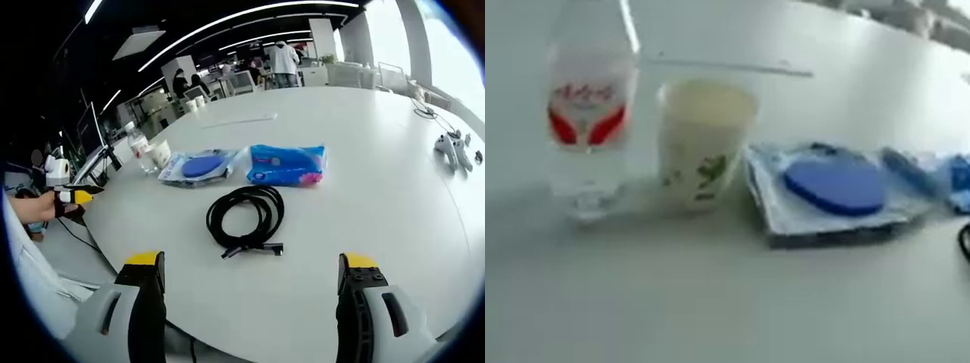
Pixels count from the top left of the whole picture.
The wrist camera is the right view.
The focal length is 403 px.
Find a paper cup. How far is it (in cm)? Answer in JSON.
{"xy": [705, 138], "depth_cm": 25.0}
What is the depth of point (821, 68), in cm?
63.1
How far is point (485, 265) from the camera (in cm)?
21.8
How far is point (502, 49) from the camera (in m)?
0.444
